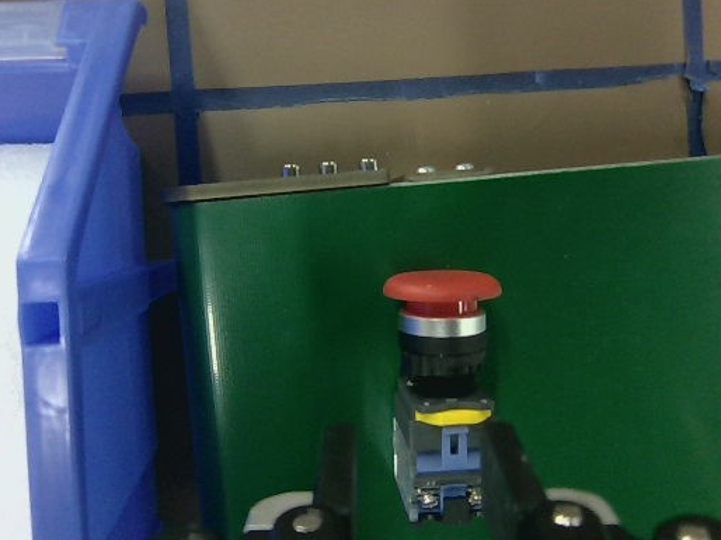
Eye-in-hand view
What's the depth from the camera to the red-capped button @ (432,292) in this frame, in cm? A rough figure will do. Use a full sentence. The red-capped button @ (432,292) has a depth from the camera of 21 centimeters.
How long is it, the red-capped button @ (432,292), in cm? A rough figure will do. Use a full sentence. End to end, the red-capped button @ (432,292) spans about 4 centimeters.
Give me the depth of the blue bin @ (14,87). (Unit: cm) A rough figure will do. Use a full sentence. The blue bin @ (14,87) appears at a camera distance of 23 centimeters.
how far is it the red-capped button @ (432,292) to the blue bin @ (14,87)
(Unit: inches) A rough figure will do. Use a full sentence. The segment joining the red-capped button @ (432,292) and the blue bin @ (14,87) has a length of 6 inches.
